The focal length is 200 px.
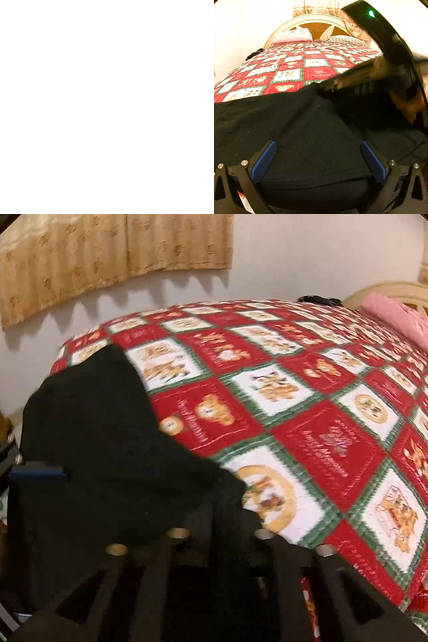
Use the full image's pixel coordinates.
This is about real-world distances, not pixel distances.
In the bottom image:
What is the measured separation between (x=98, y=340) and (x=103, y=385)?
0.775 feet

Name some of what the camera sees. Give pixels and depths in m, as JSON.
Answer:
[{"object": "black cloth", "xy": [103, 428], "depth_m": 0.146}]

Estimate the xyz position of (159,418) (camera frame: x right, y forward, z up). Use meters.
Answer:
(-0.048, 0.174, 0.008)

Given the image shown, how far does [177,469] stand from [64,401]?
15.0 centimetres

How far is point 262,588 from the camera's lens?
0.254 ft

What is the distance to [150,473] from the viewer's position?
0.401 feet

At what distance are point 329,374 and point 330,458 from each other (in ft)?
0.49

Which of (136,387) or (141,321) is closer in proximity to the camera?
(136,387)

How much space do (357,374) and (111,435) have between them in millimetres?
326

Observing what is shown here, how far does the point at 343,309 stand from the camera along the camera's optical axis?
842mm

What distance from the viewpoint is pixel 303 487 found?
0.419 ft

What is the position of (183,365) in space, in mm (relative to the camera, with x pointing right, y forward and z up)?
(-38, 241, 78)

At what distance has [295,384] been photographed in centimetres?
21.6

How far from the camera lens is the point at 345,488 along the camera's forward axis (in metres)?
0.12

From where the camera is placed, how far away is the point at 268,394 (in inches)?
7.90

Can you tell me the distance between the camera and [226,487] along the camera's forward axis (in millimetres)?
118

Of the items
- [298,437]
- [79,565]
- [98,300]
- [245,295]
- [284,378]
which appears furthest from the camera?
[245,295]

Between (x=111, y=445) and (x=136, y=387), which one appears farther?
(x=136, y=387)
